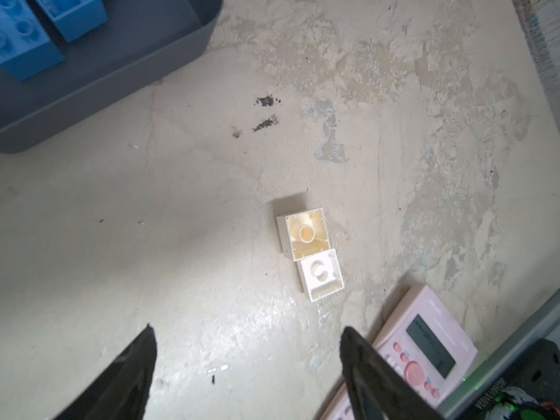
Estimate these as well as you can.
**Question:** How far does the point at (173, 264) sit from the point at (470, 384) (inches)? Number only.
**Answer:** 12.2

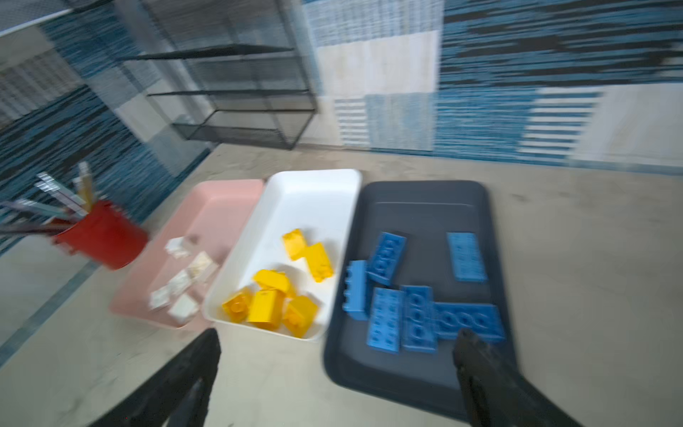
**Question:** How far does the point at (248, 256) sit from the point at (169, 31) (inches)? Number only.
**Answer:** 20.0

